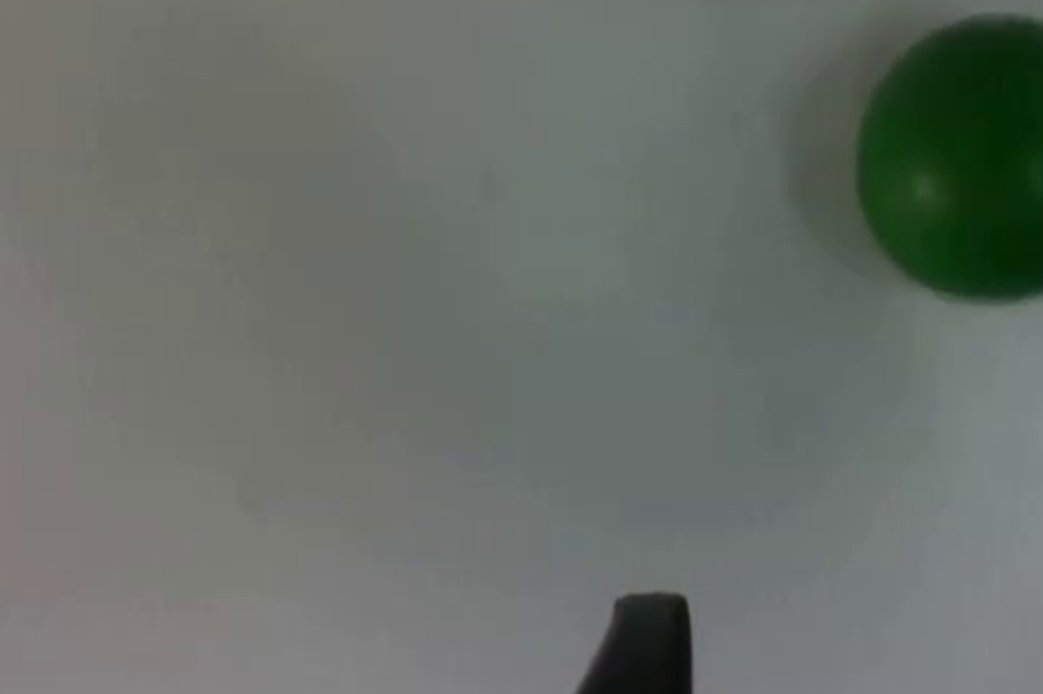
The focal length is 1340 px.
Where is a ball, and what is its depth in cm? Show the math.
Position in the image: (997, 157)
Endpoints: (997, 16), (997, 299)
Apparent size = 299 - 16 = 283 px
Real size ≈ 4.4 cm
Depth = focal length * real size / apparent size = 1340 * 4.4 / 283 = 20.8 cm
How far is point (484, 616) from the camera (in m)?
0.234
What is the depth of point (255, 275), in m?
0.230
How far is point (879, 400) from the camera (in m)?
0.237
